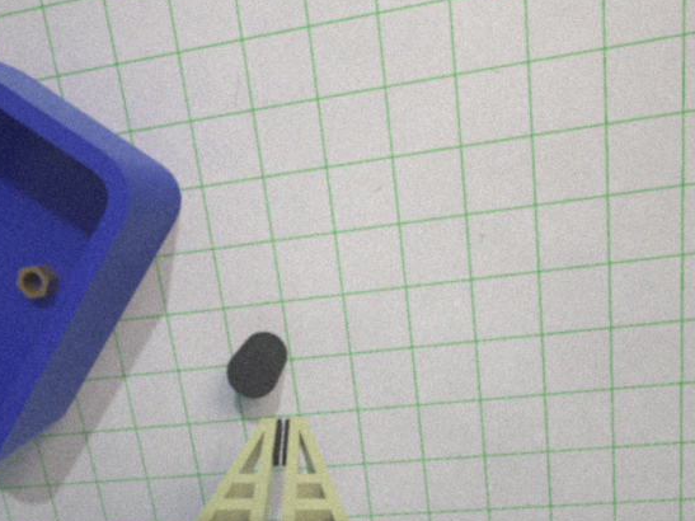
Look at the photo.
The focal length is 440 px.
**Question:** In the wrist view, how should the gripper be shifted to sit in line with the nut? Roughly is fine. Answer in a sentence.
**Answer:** Lining up the fingers on the nut means moving them 11 cm left and 3 cm up.

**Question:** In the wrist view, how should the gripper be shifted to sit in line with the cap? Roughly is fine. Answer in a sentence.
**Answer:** Lining up the fingers on the cap means moving them 1 cm left and 1 cm up.

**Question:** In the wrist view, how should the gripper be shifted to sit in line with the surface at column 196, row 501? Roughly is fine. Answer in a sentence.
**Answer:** Lining up the fingers on the surface at column 196, row 501 means moving them 4 cm left and 7 cm down.

